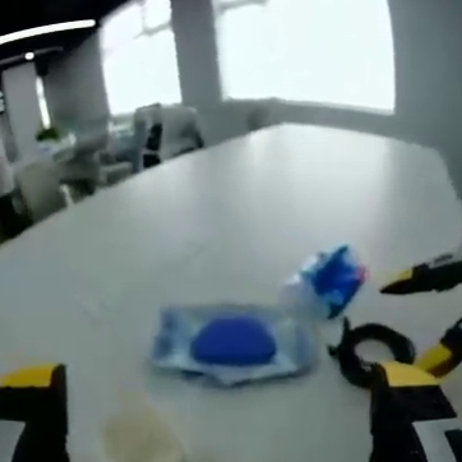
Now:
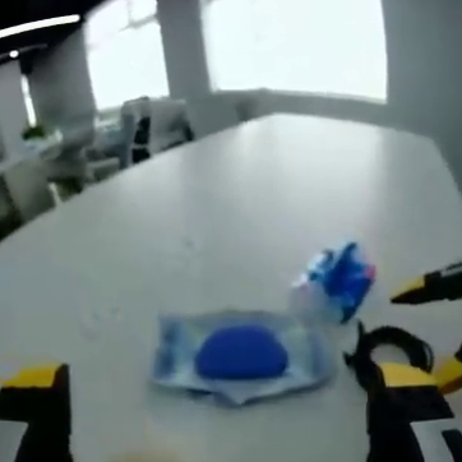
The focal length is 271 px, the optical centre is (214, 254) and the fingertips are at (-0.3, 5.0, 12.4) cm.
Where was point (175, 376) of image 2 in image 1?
[172, 358]
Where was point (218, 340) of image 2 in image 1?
[214, 329]
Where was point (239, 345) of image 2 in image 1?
[232, 334]
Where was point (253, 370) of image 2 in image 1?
[243, 356]
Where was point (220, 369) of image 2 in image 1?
[213, 354]
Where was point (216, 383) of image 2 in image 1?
[208, 366]
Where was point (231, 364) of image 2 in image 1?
[224, 350]
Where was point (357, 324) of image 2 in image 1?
[344, 320]
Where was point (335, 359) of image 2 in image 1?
[318, 349]
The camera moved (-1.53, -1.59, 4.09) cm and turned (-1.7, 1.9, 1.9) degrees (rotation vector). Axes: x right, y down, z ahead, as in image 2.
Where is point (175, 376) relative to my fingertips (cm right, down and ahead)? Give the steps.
Same point in image 1: (172, 358)
Lens distortion: too large to triangulate
Depth ≈ 29.2 cm
Right of the camera ≈ -4.5 cm
Down from the camera ≈ 14.4 cm
Offset = (right, down, depth) - fingertips = (-4.5, 14.4, 29.2) - (-0.3, 5.0, 12.4) = (-4.2, 9.4, 16.8) cm
Between the fingers? no
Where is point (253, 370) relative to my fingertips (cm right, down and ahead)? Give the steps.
Same point in image 1: (243, 356)
Lens distortion: too large to triangulate
Depth ≈ 28.8 cm
Right of the camera ≈ 4.5 cm
Down from the camera ≈ 13.4 cm
Offset = (right, down, depth) - fingertips = (4.5, 13.4, 28.8) - (-0.3, 5.0, 12.4) = (4.8, 8.4, 16.4) cm
Between the fingers? no
